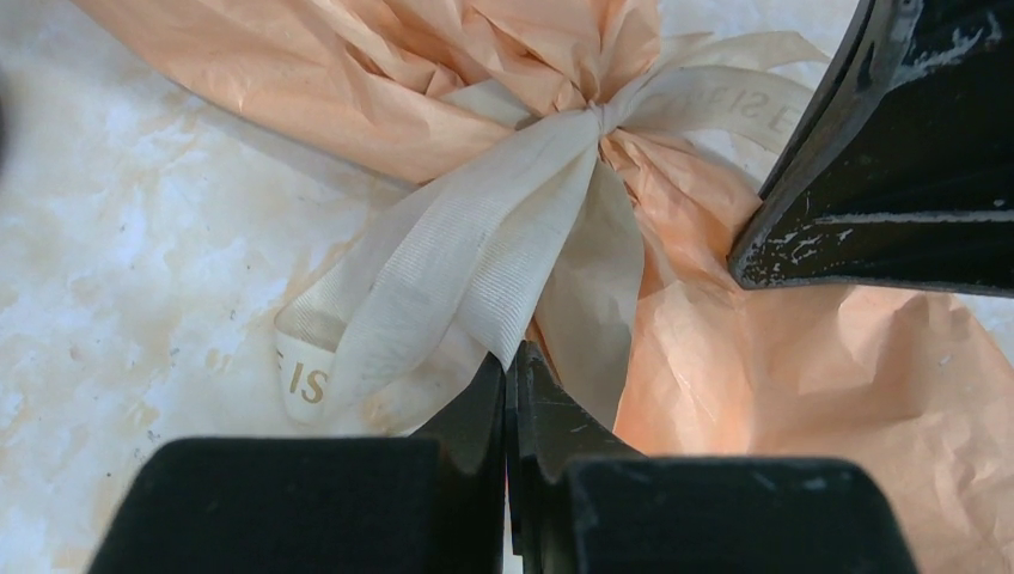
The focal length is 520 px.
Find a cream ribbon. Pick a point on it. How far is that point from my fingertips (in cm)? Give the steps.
Where the fingertips would meet: at (515, 354), depth ≈ 14.9 cm
Cream ribbon: at (508, 244), depth ≈ 13.5 cm
Ahead = object depth - fingertip depth = 13.5 - 14.9 = -1.4 cm
Right of the fingertips ≈ -0.2 cm
Down from the fingertips ≈ -3.0 cm
Straight-line distance = √(ahead² + right² + down²) = √((-1.4)² + (-0.2)² + (-3.0)²) = 3.3 cm
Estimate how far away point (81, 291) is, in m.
0.178
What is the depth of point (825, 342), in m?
0.146
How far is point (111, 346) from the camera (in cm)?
17.5
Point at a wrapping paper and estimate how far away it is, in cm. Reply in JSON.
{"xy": [856, 373], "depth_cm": 14.1}
